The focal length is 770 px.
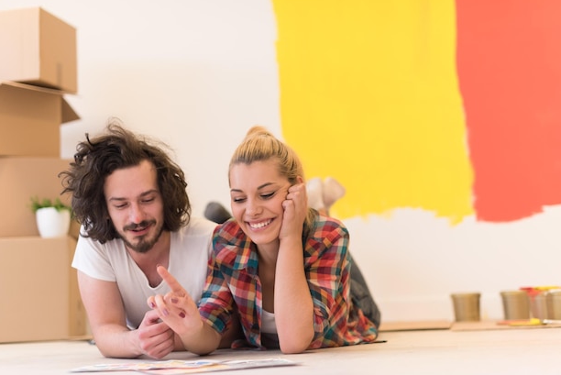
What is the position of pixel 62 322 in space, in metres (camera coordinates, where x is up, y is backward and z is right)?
(-0.48, -2.74, -0.78)

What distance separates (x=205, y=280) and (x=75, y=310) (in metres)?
1.13

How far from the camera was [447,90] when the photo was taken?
3284 mm

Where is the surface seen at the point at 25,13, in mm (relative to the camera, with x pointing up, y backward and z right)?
(655, -2882, -960)

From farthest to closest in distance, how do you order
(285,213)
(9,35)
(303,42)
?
(303,42) > (9,35) > (285,213)

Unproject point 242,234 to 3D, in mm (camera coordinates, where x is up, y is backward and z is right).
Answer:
(-111, -1827, -91)

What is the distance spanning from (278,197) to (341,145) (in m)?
1.68

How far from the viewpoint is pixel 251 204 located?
1681 mm

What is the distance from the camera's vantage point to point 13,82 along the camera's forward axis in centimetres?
283

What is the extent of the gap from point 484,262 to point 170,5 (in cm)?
181

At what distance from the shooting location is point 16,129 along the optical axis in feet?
9.44

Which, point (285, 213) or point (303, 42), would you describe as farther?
point (303, 42)

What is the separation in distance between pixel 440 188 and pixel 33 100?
1.70 meters

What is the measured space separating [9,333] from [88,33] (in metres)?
1.50

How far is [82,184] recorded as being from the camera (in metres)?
1.80

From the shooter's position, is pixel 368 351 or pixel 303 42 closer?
pixel 368 351

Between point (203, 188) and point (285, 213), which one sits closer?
point (285, 213)

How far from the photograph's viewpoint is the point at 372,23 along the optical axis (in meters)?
3.35

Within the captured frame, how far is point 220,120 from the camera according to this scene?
3445 mm

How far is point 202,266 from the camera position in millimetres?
1909

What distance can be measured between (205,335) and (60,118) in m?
1.68

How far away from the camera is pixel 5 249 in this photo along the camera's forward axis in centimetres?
274

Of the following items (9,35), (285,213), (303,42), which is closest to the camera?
(285,213)
